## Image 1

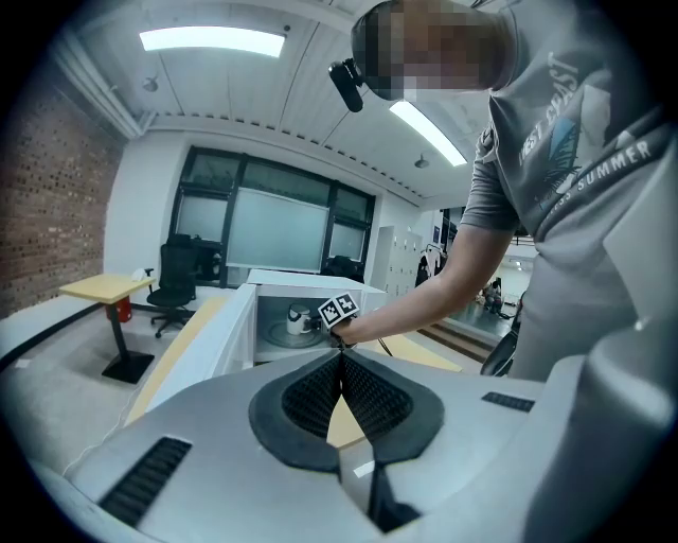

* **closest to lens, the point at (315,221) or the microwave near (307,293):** the microwave near (307,293)
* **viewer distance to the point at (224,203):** 2.18 meters
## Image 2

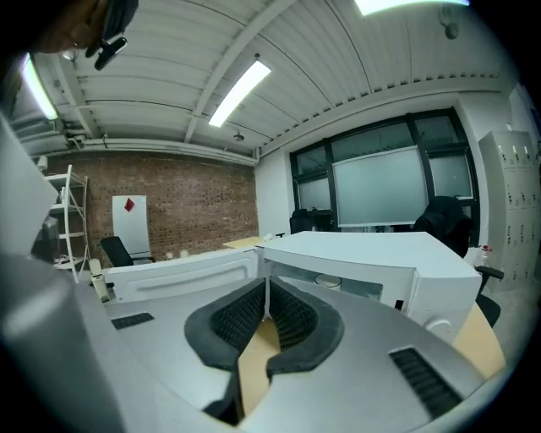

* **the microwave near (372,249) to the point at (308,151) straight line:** 3.18 meters
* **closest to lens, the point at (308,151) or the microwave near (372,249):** the microwave near (372,249)
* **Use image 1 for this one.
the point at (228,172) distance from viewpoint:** 2.13 meters
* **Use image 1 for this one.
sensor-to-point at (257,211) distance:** 2.46 meters
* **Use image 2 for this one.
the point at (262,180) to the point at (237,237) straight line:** 1.70 meters
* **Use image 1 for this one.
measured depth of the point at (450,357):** 1.88 meters
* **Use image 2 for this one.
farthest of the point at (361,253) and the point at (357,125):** the point at (357,125)
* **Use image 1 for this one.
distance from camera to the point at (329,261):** 3.13 meters
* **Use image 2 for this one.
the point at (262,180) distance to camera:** 3.51 meters
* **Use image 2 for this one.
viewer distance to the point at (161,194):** 2.12 meters
